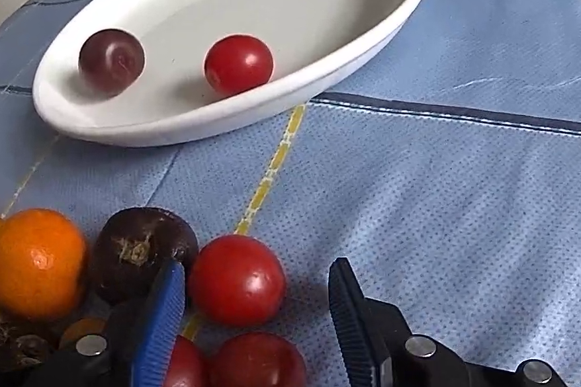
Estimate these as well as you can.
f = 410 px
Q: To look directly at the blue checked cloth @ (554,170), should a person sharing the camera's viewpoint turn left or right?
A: Right
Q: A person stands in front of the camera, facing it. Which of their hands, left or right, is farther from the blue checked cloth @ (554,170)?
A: Right
